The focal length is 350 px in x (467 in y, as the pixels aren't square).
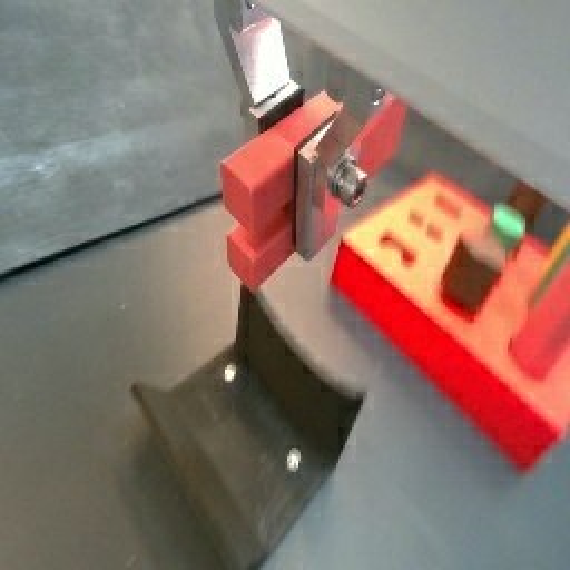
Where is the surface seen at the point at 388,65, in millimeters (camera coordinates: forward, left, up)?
(73, -23, 35)

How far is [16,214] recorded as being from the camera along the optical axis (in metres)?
0.326

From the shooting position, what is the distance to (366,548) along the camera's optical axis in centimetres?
24.3

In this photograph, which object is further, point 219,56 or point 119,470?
point 219,56

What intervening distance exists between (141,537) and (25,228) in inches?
9.77

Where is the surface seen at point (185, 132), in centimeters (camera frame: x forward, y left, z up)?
(44.0, 11.8, 14.5)

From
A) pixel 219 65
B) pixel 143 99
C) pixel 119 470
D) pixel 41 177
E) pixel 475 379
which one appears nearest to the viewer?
pixel 119 470

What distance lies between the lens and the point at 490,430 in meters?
0.313

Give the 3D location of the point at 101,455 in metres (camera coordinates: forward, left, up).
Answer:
(0.246, 0.127, -0.091)

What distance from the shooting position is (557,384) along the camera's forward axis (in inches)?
11.92

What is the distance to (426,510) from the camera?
0.876ft

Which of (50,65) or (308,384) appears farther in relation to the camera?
(50,65)

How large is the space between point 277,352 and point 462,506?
0.174 metres

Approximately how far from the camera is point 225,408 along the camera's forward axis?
0.914 feet

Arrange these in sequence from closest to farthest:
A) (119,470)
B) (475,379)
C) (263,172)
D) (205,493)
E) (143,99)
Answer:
(263,172), (205,493), (119,470), (475,379), (143,99)

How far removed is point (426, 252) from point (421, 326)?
0.266 ft

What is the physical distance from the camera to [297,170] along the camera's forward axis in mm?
123

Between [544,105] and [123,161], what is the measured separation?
0.406 m

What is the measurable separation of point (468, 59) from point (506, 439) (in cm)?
32.4

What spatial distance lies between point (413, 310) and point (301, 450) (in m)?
0.154

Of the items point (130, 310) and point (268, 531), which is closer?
point (268, 531)

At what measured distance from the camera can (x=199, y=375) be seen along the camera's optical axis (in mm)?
292

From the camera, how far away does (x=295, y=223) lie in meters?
0.138
